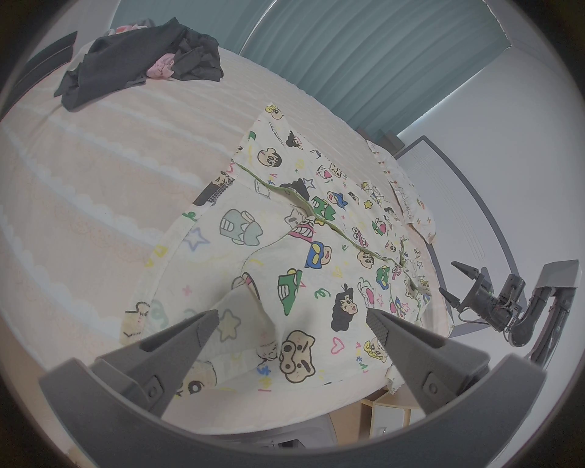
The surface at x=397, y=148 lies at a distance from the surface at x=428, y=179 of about 48.9 centimeters.
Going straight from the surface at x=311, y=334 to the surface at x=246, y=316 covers 7.2 centimeters.
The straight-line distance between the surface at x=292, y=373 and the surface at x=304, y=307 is 6.8 centimeters.
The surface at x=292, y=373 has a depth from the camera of 11.9 centimeters.
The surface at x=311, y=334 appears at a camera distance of 14.8 centimeters.
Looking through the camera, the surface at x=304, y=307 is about 15.8 centimeters away.
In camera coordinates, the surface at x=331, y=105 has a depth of 117.6 centimeters.
